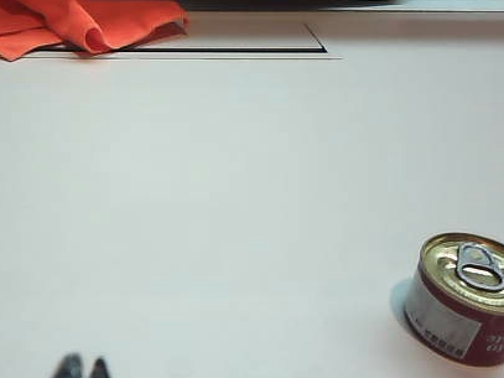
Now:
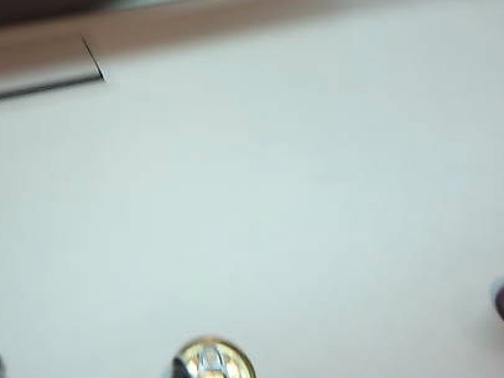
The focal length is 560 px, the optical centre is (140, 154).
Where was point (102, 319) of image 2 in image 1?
[320, 219]
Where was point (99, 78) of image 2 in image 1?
[322, 53]
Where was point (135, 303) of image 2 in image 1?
[362, 215]
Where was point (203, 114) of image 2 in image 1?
[443, 89]
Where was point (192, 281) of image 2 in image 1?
[435, 212]
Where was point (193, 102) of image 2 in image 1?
[430, 79]
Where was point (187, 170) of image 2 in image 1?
[425, 126]
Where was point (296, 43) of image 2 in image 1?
out of view
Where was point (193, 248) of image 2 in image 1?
[436, 186]
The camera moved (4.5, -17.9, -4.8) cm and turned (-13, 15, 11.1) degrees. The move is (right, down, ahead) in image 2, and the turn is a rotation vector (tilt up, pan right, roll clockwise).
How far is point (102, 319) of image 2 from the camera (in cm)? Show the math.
Match in image 1: (320, 219)
Lens distortion: small
Corrected for the turn = (320, 219) rotated by (13, -15, -11.1) degrees = (165, 71)
Parallax in y = 71 - 319 = -248 px
Pixels from centre = 71 - 154 = -83 px
Depth = (focal length * move down - pixels from centre * move ahead) / parallax = (560 * (-17.9) - (-83) * (-4.8)) / (-248) = (-10024 - 398.4) / (-248) = -10422.4 / (-248) = 42.0 cm
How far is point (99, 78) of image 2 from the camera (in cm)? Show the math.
Match in image 1: (322, 53)
Lens distortion: small
Corrected for the turn = (322, 53) rotated by (13, -15, -11.1) degrees = (141, -99)
Parallax in y = -99 - 78 = -177 px
Pixels from centre = -99 - 154 = -253 px
Depth = (focal length * move down - pixels from centre * move ahead) / parallax = (560 * (-17.9) - (-253) * (-4.8)) / (-177) = (-10024 - 1214.4) / (-177) = -11238.4 / (-177) = 63.5 cm
